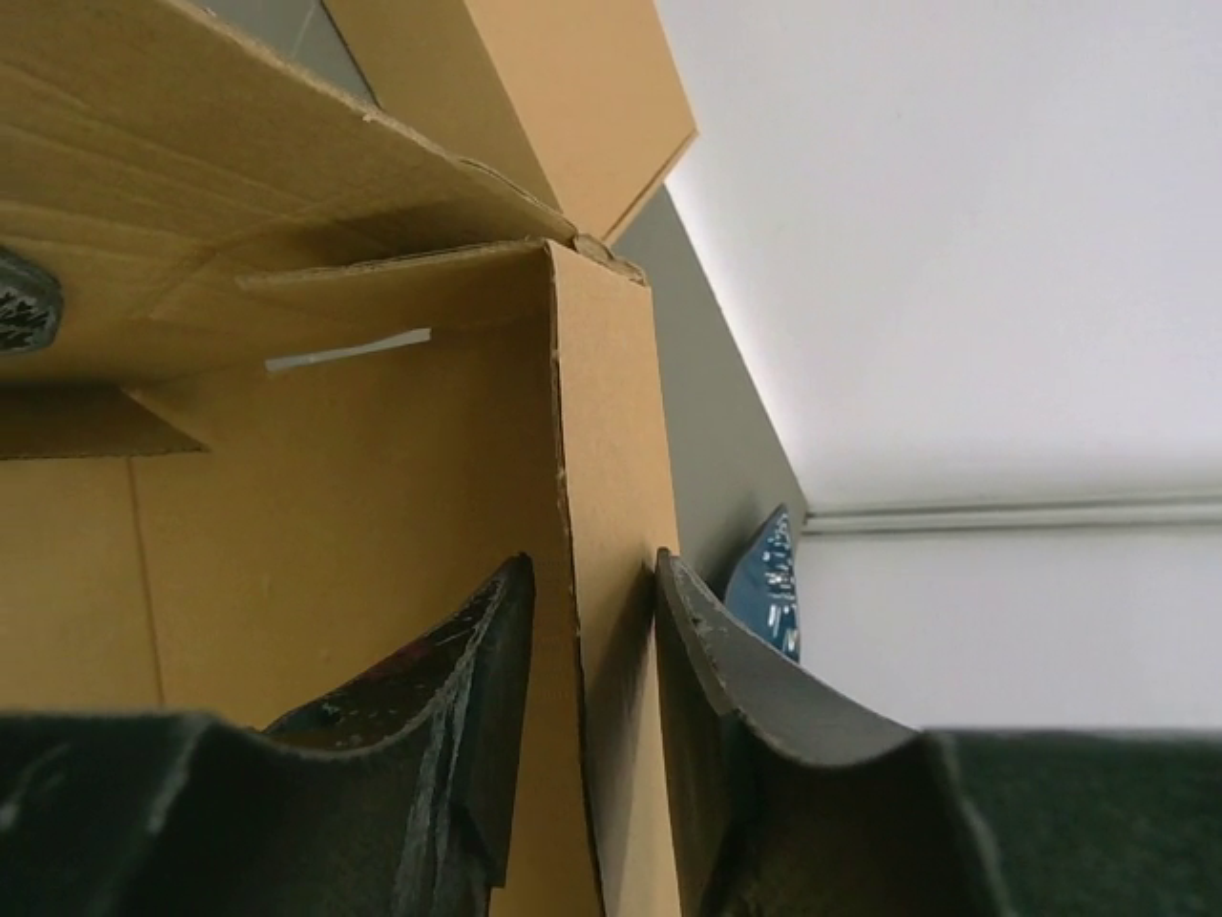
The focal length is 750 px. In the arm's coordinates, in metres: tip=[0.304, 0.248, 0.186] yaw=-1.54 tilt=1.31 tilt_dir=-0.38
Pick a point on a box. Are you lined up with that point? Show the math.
Box: at (231, 533)
Spot straight below the gripper: (310, 580)
Offset right in the image ≈ -0.006 m
Offset up in the image ≈ 0.013 m
Image right, in the arm's axes = (cos(yaw), sin(yaw)) = (cos(-1.54), sin(-1.54)) = (0.031, -1.000)
Image up, in the arm's axes = (-sin(yaw), cos(yaw)) = (1.000, 0.031)
Move = offset right · image right + offset up · image up = -0.006 · (0.031, -1.000) + 0.013 · (1.000, 0.031) = (0.013, 0.006) m
Goal = tip + move = (0.304, 0.248) + (0.013, 0.006) = (0.317, 0.254) m
Length of the move = √(0.013² + 0.006²) = 0.014 m
Lined up (within 0.02 m)? 0.014 < 0.02, so yes
